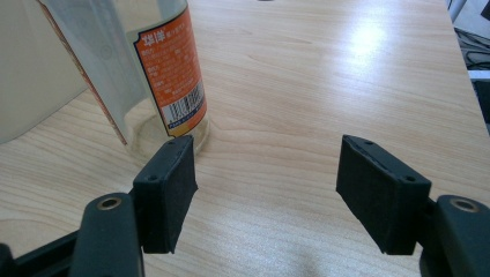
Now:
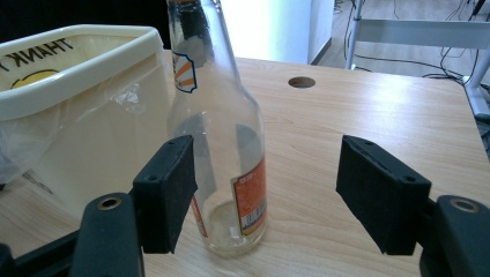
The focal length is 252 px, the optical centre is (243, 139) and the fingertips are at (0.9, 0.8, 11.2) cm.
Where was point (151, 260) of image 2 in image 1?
[64, 180]
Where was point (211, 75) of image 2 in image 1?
out of view
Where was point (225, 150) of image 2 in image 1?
out of view
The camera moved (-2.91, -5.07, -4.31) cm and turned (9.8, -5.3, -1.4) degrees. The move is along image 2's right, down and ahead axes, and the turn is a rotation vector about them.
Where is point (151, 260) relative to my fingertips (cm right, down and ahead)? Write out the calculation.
Same point in image 1: (64, 180)
Lens distortion: small
With the camera's turn undone = (64, 180) rotated by (-9.8, 5.3, 1.4) degrees = (89, 218)
Parallax in x = 89 − 151 = -62 px
Pixels from centre = 89 − 243 = -154 px
Depth = (focal length × move right − pixels from centre × move ahead) ÷ parallax = (252 × (-2.91) − (-154) × (-4.31)) ÷ (-62) = (-733.32 − 663.74) ÷ (-62) = -1397.06 ÷ (-62) = 22.5 cm
Right of the camera ≈ -8.3 cm
Down from the camera ≈ 11.0 cm
Offset = (right, down, depth) − fingertips = (-8.3, 11.0, 22.5) − (0.9, 0.8, 11.2) = (-9.2, 10.2, 11.3) cm
If I closed now, would that point be between the fingertips? no
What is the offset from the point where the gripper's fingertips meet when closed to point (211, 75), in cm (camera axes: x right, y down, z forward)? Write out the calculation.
Same point in image 1: out of view, so can't triangulate
Depth ≈ 12.9 cm
Right of the camera = (x − centre x) × depth ÷ focal length = (211 − 243) × 12.9 ÷ 252 = -1.6 cm
Down from the camera = (y − centre y) × depth ÷ focal length = (75 − 139) × 12.9 ÷ 252 = -3.3 cm
Offset = (right, down, depth) − fingertips = (-1.6, -3.3, 12.9) − (0.9, 0.8, 11.2) = (-2.5, -4.1, 1.7) cm
If I closed now, would that point be between the fingertips? no
